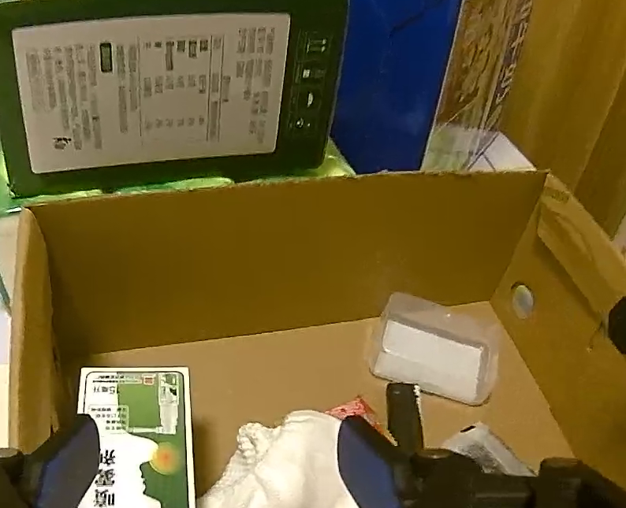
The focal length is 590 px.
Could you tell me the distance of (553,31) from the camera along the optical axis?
2.186 ft

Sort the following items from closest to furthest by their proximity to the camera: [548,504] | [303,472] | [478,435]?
[548,504], [303,472], [478,435]

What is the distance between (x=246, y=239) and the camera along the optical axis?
1.100 ft

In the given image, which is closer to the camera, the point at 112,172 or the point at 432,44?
the point at 112,172

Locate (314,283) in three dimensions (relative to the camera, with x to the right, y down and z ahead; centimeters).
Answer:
(0.1, 1.9, 37.9)

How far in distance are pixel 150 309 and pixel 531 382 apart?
10.95 inches

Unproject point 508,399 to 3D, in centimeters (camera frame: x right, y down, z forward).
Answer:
(14.2, 10.1, 39.7)

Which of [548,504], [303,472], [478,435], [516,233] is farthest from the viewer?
[516,233]

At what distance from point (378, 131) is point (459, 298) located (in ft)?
0.463

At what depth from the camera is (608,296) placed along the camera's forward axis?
13.19 inches

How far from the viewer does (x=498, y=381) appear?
40.8 cm

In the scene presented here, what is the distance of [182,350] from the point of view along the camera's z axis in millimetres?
379

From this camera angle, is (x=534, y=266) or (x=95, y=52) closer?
(x=95, y=52)

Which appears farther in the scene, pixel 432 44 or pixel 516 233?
pixel 516 233

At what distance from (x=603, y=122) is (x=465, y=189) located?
0.608 meters

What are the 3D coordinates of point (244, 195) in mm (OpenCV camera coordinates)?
(-37, -31, 313)

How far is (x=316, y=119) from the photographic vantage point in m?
0.362

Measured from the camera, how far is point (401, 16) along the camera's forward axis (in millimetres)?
380

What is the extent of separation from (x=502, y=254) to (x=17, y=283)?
33.0 centimetres

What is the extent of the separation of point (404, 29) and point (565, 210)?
0.163 meters

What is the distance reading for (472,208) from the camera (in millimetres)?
378

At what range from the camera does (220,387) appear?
1.194ft

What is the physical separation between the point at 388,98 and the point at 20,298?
0.296m
